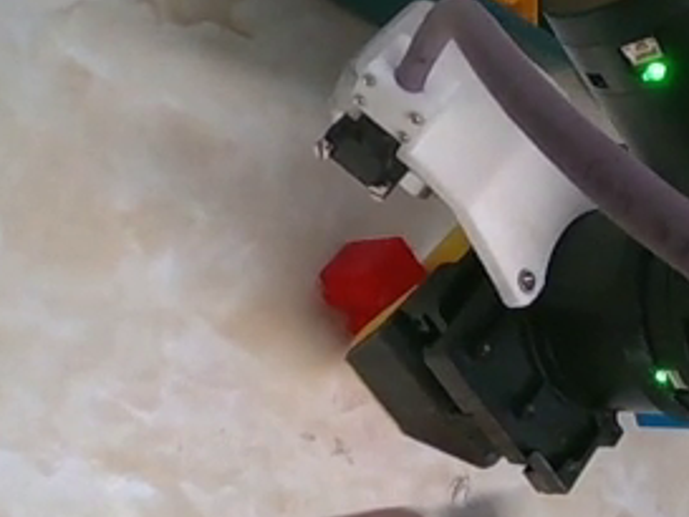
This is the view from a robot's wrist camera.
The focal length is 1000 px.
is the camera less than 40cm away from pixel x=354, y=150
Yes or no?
yes
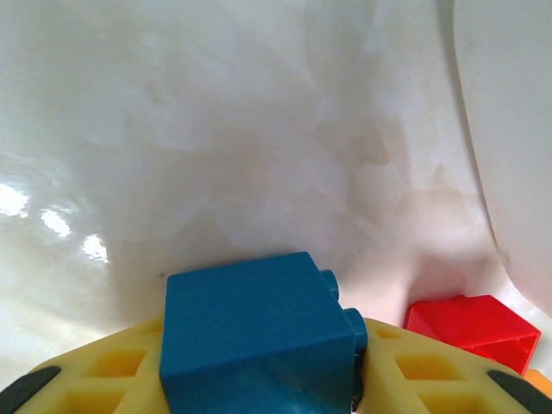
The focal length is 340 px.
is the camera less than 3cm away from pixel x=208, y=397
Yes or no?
no
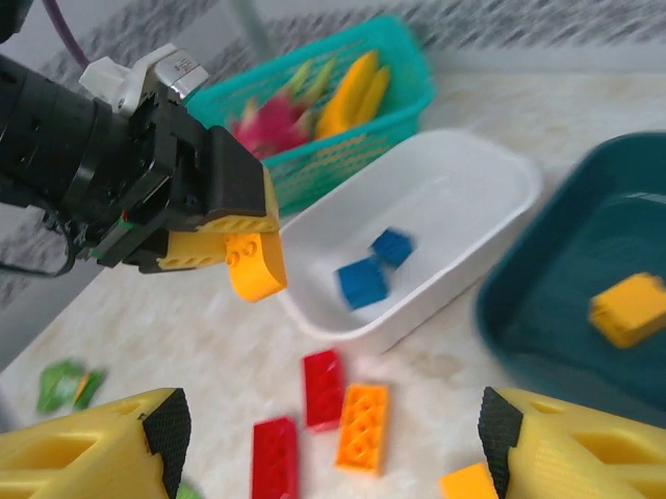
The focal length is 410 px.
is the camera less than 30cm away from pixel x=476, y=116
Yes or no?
no
